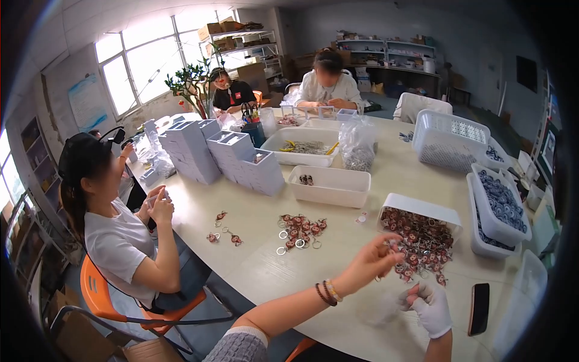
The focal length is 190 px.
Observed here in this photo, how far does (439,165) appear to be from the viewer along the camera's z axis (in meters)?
0.592

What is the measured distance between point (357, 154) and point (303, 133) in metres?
0.318

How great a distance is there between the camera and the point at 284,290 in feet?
1.268

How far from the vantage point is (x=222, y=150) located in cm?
64.3

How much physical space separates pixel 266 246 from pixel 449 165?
0.786 m

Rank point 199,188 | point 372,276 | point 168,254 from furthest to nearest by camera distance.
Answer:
1. point 199,188
2. point 168,254
3. point 372,276

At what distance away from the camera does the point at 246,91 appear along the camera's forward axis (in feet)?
5.739

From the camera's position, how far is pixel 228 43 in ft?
8.591

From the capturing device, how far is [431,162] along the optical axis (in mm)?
599

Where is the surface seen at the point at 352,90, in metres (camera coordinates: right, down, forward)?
(0.493, -0.609, 1.143)

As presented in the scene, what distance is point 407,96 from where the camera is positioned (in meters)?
1.065

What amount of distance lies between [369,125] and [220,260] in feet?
2.246

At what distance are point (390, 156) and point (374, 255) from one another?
1.820 ft

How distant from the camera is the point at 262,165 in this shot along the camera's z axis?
59.5 centimetres

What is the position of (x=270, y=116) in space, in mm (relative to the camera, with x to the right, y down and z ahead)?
(-61, -296, 874)

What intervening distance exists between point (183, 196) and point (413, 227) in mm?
893

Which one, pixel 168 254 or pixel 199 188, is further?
pixel 199 188

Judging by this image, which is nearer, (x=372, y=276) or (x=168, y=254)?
(x=372, y=276)

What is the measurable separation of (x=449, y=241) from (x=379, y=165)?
0.402 meters

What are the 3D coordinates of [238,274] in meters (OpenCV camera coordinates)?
(-0.117, 0.259, 0.438)

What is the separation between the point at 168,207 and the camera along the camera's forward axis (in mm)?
549

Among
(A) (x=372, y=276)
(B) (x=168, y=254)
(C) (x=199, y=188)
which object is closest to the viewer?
(A) (x=372, y=276)
